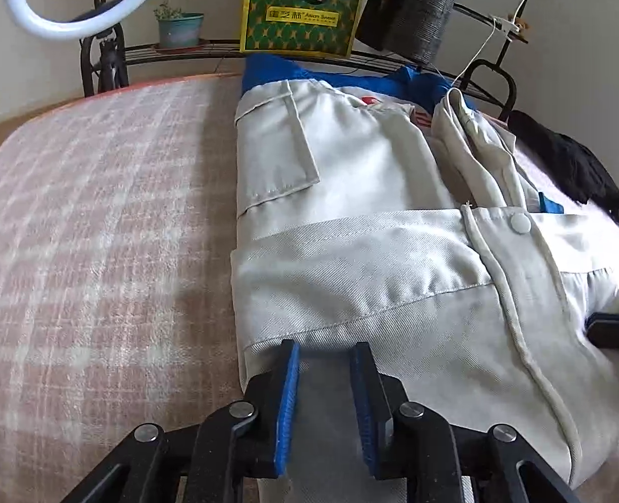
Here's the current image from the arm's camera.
The depth of the point at x=438, y=372 is 0.112 m.
Between the point at x=445, y=111 and the point at x=428, y=352, the one that lies farther from the camera is the point at x=445, y=111.
The Euclidean distance from the point at x=346, y=349 to the point at x=445, y=111 measures 0.218 m.
Of the point at x=89, y=426 and the point at x=248, y=440, the shallower in depth is the point at x=248, y=440.
Judging by eye, the point at x=452, y=153 is 0.208 m from the camera.
The camera depth at the point at x=346, y=349 is 0.115 m.
The point at x=438, y=372 and the point at x=248, y=440 are 0.082 m apart.
The actual distance between the point at x=452, y=153 and the point at x=428, y=352 is close to 0.159 m.
